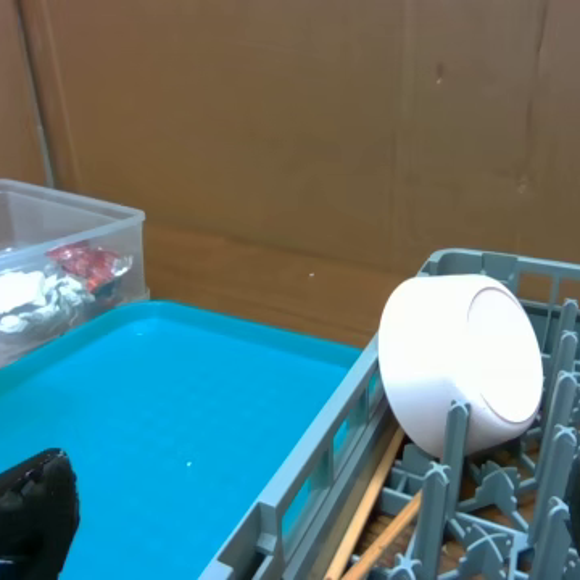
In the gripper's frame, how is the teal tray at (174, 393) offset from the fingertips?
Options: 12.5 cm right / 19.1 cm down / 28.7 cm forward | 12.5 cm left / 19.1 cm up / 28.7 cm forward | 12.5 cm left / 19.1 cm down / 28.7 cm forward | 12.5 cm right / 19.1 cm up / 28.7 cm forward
12.5 cm left / 19.1 cm down / 28.7 cm forward
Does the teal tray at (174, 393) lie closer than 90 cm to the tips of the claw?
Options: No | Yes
Yes
